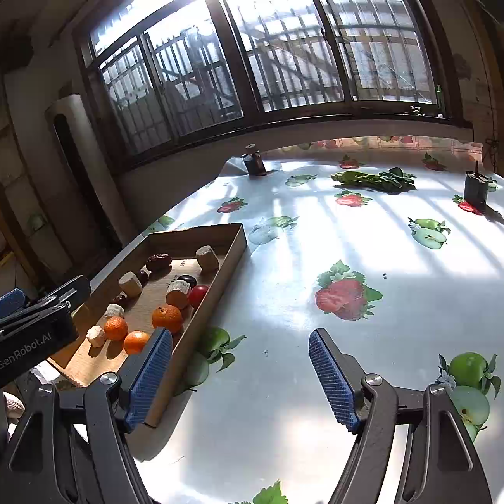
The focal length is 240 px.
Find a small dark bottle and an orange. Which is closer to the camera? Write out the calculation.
Small dark bottle: at (252, 160), depth ≈ 68.2 cm
Orange: at (168, 317), depth ≈ 24.4 cm
Compare the depths: 24.4 < 68.2
Answer: orange
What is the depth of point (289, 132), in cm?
117.1
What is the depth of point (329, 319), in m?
0.22
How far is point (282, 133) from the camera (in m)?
1.19
